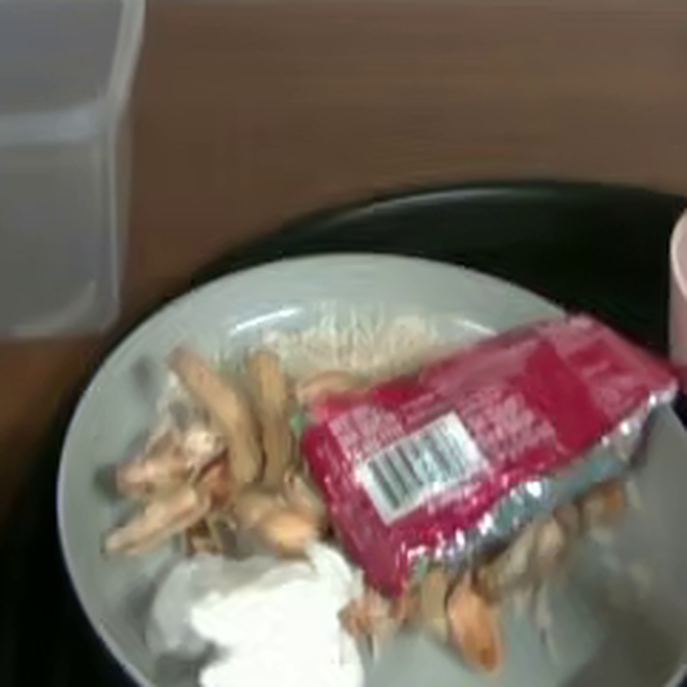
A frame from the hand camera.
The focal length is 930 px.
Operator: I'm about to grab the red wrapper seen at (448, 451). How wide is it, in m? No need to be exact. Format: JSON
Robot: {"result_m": 0.05}
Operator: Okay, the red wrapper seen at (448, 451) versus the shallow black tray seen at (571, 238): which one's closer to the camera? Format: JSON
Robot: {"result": "red wrapper"}
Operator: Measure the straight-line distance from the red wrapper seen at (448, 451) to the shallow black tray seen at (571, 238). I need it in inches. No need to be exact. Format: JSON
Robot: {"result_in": 6}
